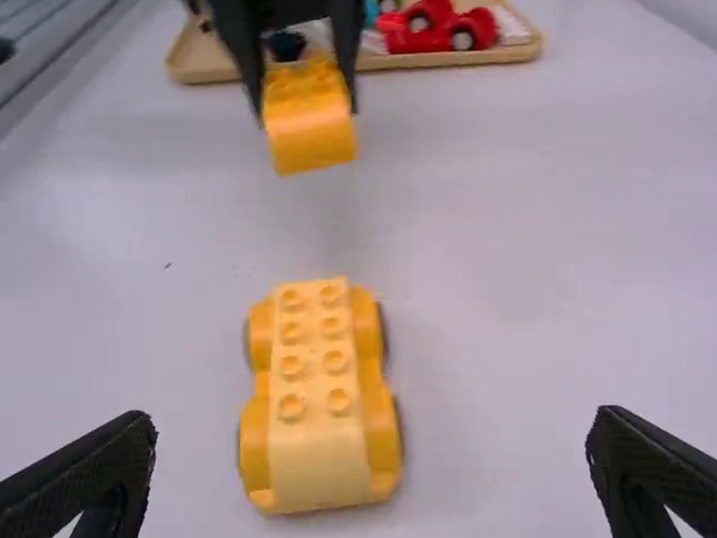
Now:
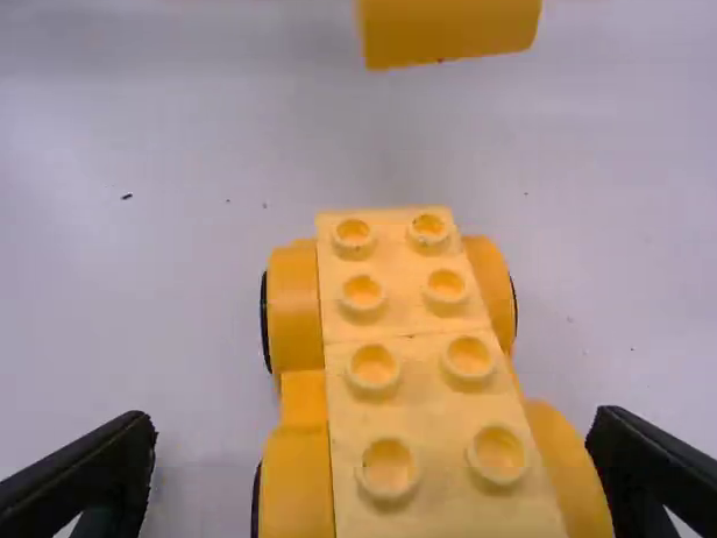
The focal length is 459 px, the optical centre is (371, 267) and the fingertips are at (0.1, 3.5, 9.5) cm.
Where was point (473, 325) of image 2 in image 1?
[341, 344]
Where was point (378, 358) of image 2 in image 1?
[294, 361]
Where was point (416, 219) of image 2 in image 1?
[323, 288]
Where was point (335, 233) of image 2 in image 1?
[281, 298]
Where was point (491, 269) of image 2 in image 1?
[364, 318]
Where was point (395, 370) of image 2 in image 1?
[301, 366]
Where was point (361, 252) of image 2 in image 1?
[292, 308]
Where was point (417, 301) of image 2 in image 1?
[317, 333]
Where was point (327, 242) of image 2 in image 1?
[277, 303]
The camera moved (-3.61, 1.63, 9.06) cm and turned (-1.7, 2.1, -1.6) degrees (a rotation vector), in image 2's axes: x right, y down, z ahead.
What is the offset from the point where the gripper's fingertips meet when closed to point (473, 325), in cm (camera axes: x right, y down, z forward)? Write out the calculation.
Same point in image 1: (341, 344)
Lens distortion: small
With the camera's turn undone = (341, 344) rotated by (1.7, -2.1, 1.6) degrees = (322, 329)
Parallax in x = 322 - 473 = -151 px
Pixels from centre = 322 - 371 = -49 px
Depth = (focal length × move right - pixels from centre × move ahead) / parallax = (459 × (-3.61) - (-49) × 9.06) / (-151) = (-1656.99 - (-443.94)) / (-151) = -1213.05 / (-151) = 8.0 cm
Right of the camera = (x - centre x) × depth / focal length = (473 - 371) × 8.0 / 459 = 1.8 cm
Down from the camera = (y - centre y) × depth / focal length = (325 - 267) × 8.0 / 459 = 1.0 cm
Offset = (right, down, depth) - fingertips = (1.8, 1.0, 8.0) - (0.1, 3.5, 9.5) = (1.7, -2.5, -1.5) cm
Between the fingers? no
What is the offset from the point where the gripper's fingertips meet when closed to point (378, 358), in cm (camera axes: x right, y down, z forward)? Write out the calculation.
Same point in image 1: (294, 361)
Lens distortion: small
With the camera's turn undone = (294, 361) rotated by (1.7, -2.1, 1.6) degrees = (275, 345)
Parallax in x = 275 - 378 = -103 px
Pixels from centre = 275 - 371 = -96 px
Depth = (focal length × move right - pixels from centre × move ahead) / parallax = (459 × (-3.61) - (-96) × 9.06) / (-103) = (-1656.99 - (-869.76)) / (-103) = -787.23 / (-103) = 7.6 cm
Right of the camera = (x - centre x) × depth / focal length = (378 - 371) × 7.6 / 459 = 0.1 cm
Down from the camera = (y - centre y) × depth / focal length = (358 - 267) × 7.6 / 459 = 1.5 cm
Offset = (right, down, depth) - fingertips = (0.1, 1.5, 7.6) - (0.1, 3.5, 9.5) = (0.0, -2.0, -1.9) cm
Between the fingers? no
